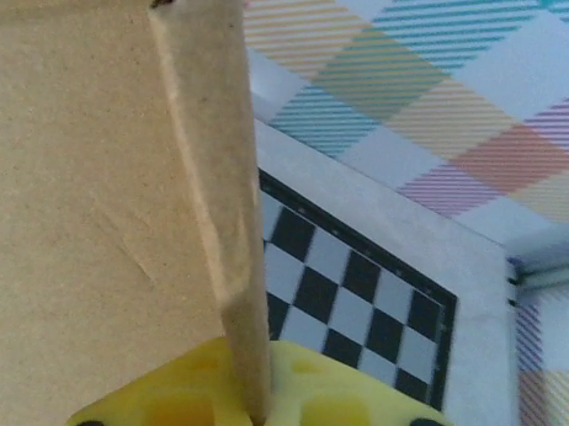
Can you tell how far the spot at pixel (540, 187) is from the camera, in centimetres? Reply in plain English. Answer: The z-distance from the camera to the spot at pixel (540, 187) is 53.1 cm.
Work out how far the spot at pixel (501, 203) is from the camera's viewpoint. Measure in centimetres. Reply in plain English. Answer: The camera sees the spot at pixel (501, 203) at a depth of 57.1 cm.
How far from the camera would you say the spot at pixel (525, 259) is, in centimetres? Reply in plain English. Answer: The estimated depth of the spot at pixel (525, 259) from the camera is 66.8 cm.
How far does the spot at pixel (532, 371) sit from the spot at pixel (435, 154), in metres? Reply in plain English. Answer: The estimated distance from the spot at pixel (532, 371) to the spot at pixel (435, 154) is 0.337 m.
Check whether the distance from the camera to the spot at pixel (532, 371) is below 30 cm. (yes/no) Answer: No
